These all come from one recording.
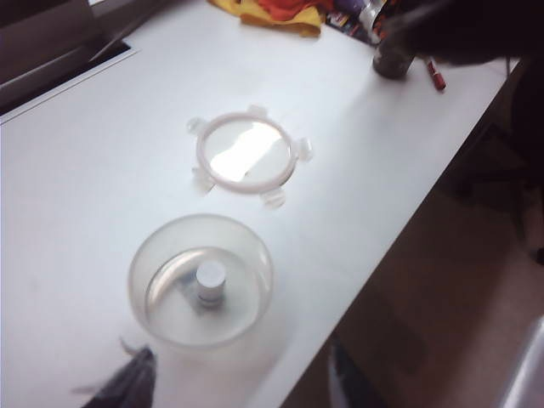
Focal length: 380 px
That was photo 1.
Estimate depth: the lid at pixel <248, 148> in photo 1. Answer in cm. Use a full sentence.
By my estimate, the lid at pixel <248, 148> in photo 1 is 61 centimetres from the camera.
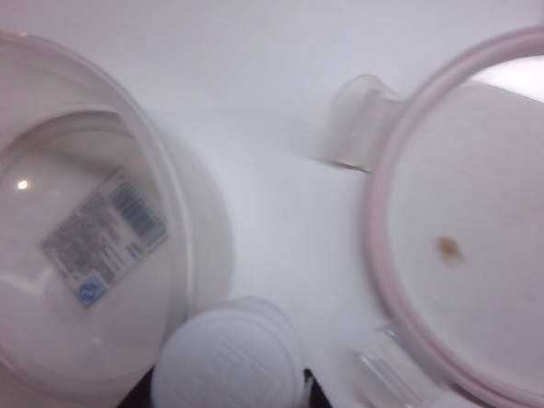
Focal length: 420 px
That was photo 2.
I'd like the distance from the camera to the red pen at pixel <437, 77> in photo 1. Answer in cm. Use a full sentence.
The distance between the lens and the red pen at pixel <437, 77> in photo 1 is 76 centimetres.
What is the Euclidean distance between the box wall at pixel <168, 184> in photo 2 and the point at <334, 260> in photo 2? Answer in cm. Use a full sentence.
As the crow flies, the box wall at pixel <168, 184> in photo 2 to the point at <334, 260> in photo 2 is 8 centimetres.
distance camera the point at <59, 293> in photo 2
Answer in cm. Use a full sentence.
Looking through the camera, the point at <59, 293> in photo 2 is about 21 centimetres away.
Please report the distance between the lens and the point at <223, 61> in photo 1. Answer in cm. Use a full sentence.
The estimated depth of the point at <223, 61> in photo 1 from the camera is 71 centimetres.
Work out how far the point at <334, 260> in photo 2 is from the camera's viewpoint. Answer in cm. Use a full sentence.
The camera is separated from the point at <334, 260> in photo 2 by 19 centimetres.
